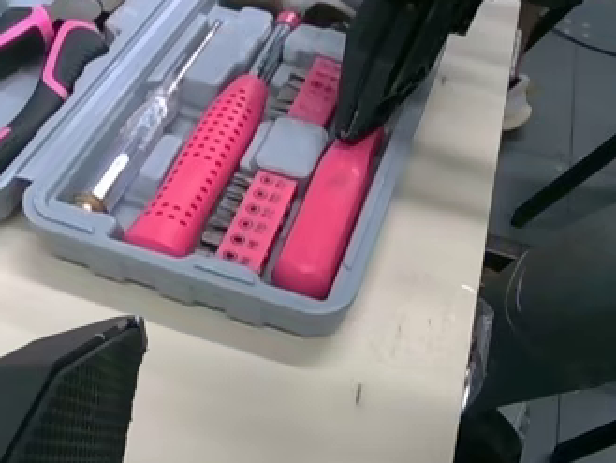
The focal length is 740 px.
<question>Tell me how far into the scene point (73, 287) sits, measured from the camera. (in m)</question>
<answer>~0.25 metres</answer>
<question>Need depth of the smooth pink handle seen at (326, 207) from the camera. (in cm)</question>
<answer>~26 centimetres</answer>
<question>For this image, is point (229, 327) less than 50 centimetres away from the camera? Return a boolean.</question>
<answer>True</answer>
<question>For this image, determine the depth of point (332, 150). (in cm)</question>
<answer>~28 centimetres</answer>
